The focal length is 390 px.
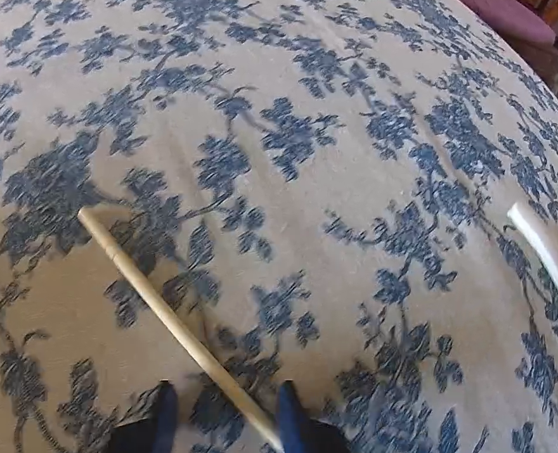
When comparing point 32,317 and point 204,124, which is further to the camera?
point 204,124

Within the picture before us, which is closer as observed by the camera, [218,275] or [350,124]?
[218,275]

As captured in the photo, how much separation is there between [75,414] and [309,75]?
0.694 ft

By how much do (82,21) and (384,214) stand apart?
24.7cm

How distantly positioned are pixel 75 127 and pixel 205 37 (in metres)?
0.106

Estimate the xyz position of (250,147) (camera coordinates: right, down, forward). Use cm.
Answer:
(-1.3, -3.8, 18.3)

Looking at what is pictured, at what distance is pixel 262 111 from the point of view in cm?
19.8

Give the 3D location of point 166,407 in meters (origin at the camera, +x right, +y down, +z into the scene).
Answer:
(-0.030, 0.049, 0.096)

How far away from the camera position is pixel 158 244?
14.8cm

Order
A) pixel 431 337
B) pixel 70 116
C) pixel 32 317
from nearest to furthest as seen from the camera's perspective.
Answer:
pixel 32 317, pixel 431 337, pixel 70 116

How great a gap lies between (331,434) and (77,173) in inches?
5.92

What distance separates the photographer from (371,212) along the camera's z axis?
0.174m

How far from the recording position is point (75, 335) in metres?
0.123

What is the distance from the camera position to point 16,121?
0.572 feet

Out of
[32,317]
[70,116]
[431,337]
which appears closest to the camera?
[32,317]

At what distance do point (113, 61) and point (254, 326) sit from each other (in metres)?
0.180

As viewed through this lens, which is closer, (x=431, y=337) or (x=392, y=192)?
(x=431, y=337)

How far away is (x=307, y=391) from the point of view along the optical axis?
0.128m

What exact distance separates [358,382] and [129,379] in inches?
3.24

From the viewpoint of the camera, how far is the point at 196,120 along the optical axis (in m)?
0.188

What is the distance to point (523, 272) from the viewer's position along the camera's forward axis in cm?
17.6

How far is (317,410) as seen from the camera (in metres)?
0.125

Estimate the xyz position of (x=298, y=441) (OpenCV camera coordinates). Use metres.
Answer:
(0.006, 0.051, 0.083)
